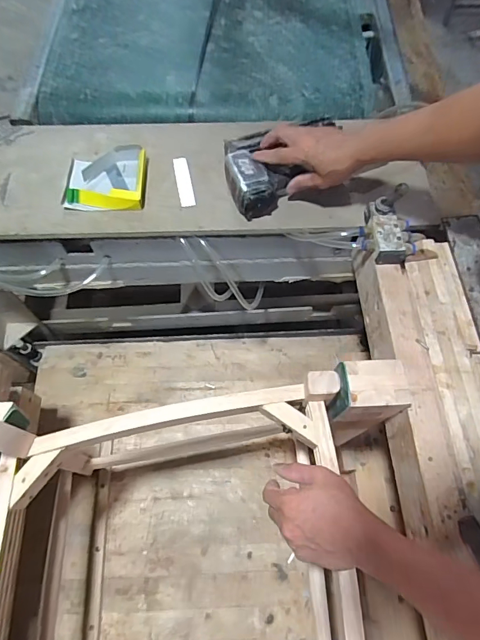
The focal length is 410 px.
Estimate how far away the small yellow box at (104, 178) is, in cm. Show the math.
Edge pixels: (67, 178), (146, 178)
Physical size ≈ 13.9 cm
Apparent size = 146 - 67 = 79 px
Distance from the camera = focal length * physical size / apparent size = 410 * 13.9 / 79 = 72.1 cm
